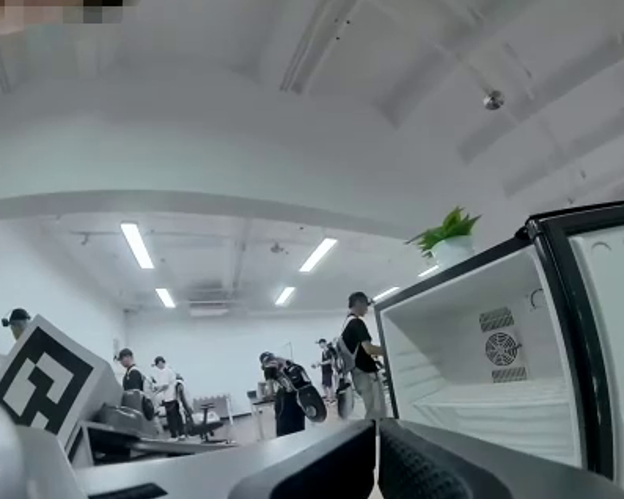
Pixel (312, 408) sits 217.4 cm from the camera.
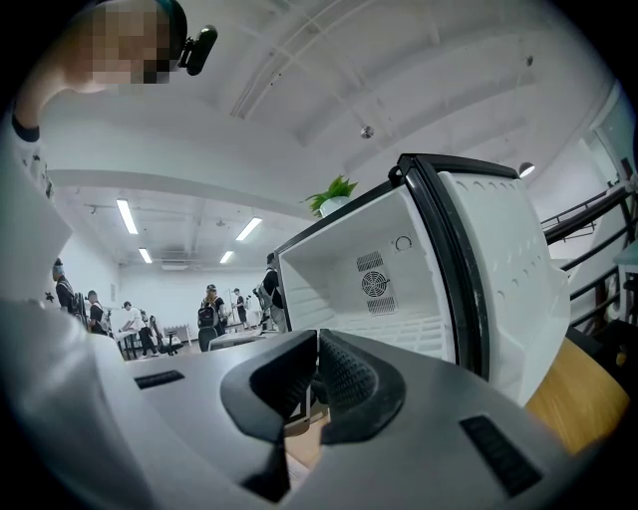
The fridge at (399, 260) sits 40.4 cm from the camera.
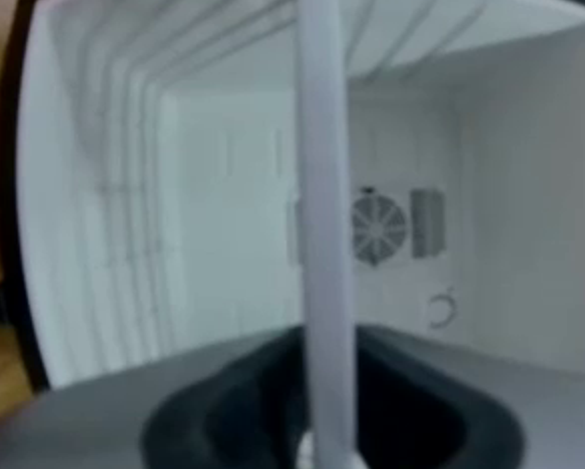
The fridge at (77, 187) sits 19.3 cm from the camera.
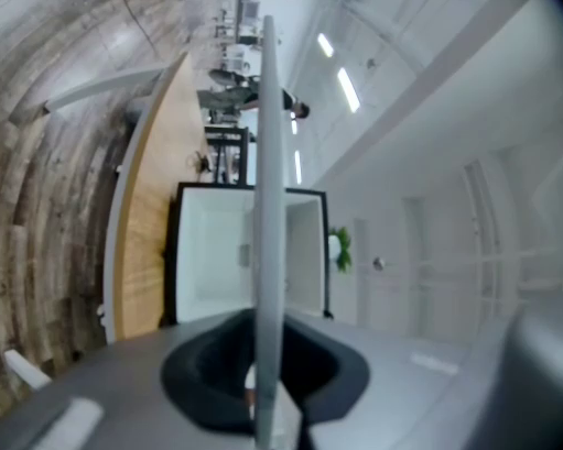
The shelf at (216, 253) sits 59.1 cm from the camera.
